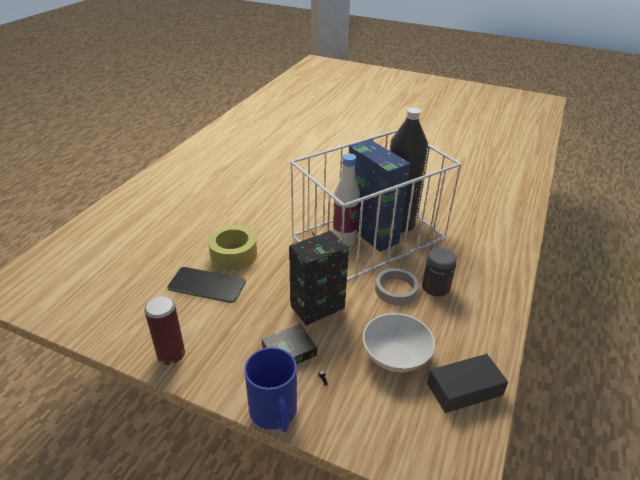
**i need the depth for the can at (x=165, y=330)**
90.7 centimeters

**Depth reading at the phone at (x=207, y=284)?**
113.2 centimeters

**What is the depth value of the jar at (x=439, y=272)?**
107.8 centimeters

